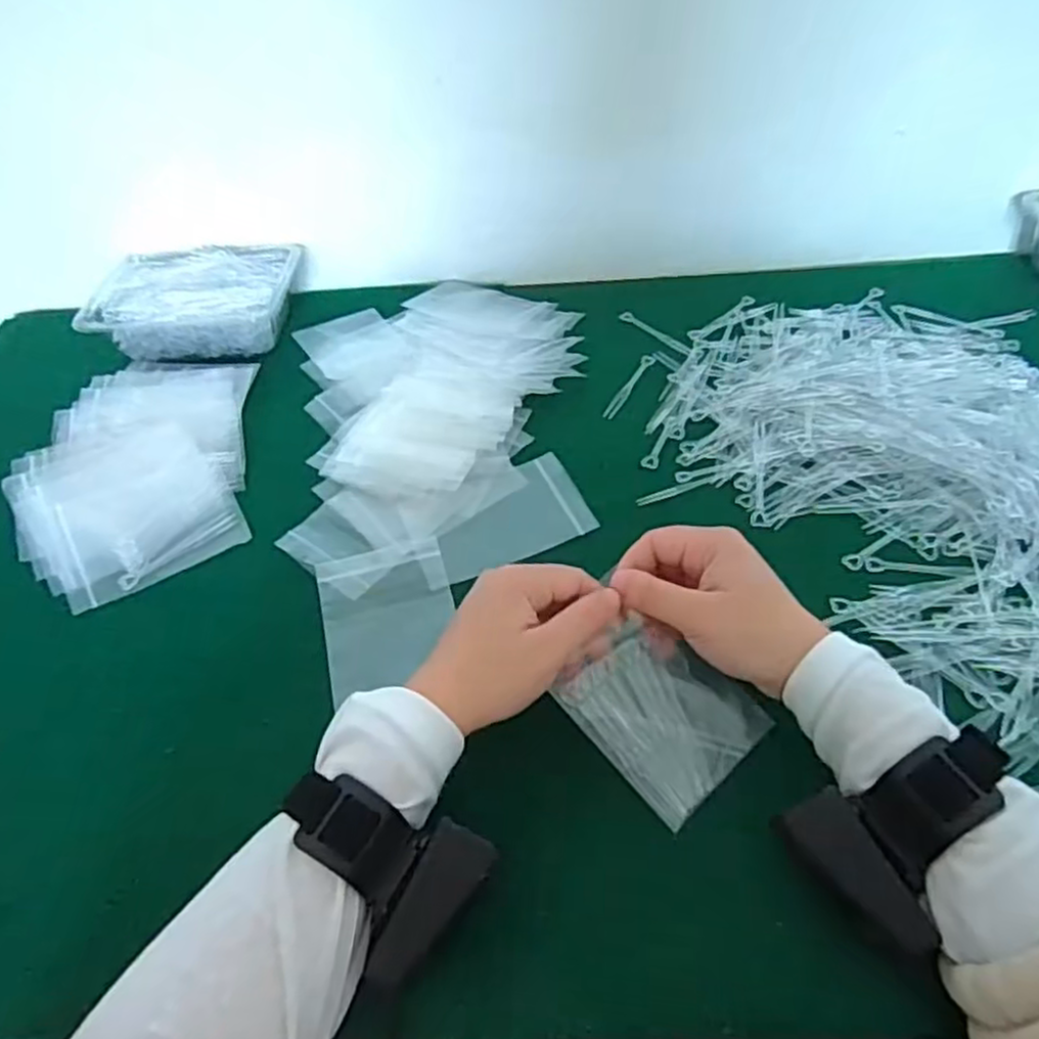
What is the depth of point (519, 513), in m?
0.519
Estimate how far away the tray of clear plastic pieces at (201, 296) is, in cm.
68.7
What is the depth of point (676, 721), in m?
0.389
